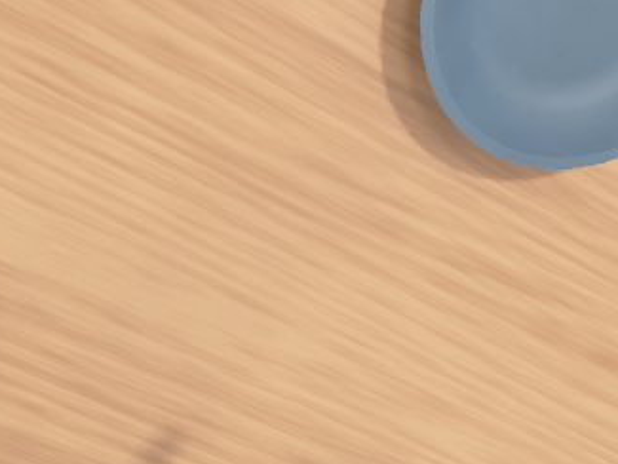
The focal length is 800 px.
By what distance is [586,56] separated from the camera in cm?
21.2

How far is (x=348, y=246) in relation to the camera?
8.93 inches

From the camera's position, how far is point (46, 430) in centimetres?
23.5

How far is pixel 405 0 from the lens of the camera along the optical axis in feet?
0.665

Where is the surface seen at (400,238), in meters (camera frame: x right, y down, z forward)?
(0.025, 0.002, 0.228)

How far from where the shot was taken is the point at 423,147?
219mm

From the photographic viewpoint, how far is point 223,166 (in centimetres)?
21.1

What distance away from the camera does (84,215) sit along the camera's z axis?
0.687 feet

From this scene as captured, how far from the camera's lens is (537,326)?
24.8 centimetres

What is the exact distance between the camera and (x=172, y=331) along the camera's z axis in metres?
0.228
